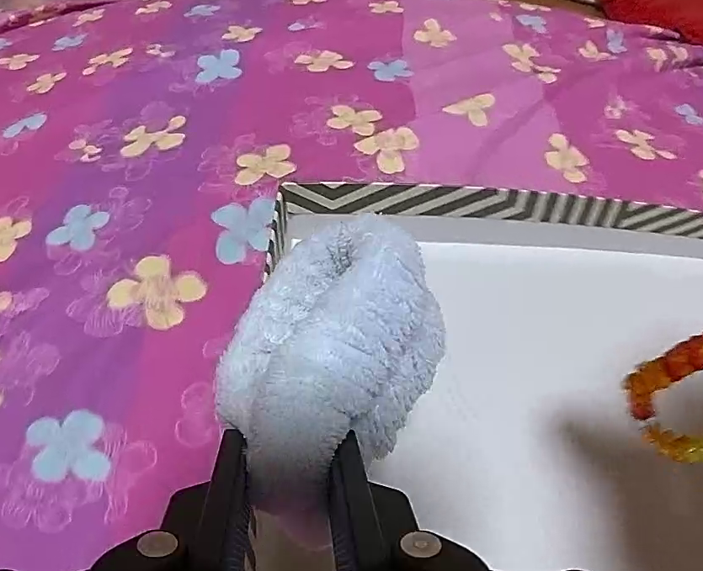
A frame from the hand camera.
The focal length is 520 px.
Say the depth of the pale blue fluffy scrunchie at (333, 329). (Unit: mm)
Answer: Close to 116mm.
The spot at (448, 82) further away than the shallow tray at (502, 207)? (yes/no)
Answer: Yes
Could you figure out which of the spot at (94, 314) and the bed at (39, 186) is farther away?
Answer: That's the bed at (39, 186).
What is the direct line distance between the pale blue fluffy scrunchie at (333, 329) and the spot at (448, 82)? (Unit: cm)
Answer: They're about 32.1cm apart.
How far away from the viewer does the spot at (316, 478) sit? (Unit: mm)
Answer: Maybe 105mm.
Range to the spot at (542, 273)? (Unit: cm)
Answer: 25.3cm, roughly.
